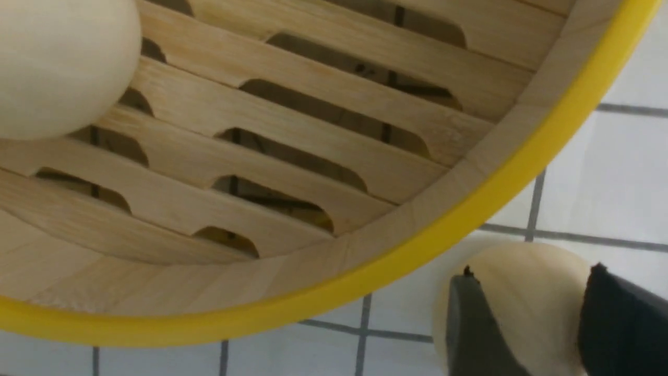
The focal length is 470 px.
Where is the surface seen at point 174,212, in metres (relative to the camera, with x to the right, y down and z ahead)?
(-0.047, 0.004, 0.131)

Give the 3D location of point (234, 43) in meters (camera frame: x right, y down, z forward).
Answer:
(-0.028, -0.039, 0.121)

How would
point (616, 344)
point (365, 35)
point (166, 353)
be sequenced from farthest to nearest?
1. point (166, 353)
2. point (365, 35)
3. point (616, 344)

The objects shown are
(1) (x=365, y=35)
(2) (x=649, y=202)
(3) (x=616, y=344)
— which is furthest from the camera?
(2) (x=649, y=202)

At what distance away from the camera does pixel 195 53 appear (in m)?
0.124

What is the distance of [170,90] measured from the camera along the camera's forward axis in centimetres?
12.6

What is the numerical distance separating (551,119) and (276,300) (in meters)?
0.062

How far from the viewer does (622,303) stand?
0.093 metres

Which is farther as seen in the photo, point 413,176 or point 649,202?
point 649,202

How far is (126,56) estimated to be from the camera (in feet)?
0.371

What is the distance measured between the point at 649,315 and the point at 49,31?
0.130 m

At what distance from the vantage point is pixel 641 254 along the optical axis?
15.2cm

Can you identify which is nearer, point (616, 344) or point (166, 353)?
point (616, 344)

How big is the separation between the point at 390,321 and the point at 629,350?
0.079 metres

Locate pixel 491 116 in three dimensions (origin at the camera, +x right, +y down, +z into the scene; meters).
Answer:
(0.035, -0.019, 0.113)

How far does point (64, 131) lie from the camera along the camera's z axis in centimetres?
11.3

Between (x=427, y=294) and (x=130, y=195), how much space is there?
0.093 metres

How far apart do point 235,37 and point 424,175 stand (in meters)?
0.059

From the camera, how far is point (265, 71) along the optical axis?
12.1cm

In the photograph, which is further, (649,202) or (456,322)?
(649,202)

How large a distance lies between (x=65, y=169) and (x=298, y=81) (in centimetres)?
7.1

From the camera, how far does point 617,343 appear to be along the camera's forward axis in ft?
0.301

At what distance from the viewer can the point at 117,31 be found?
109mm
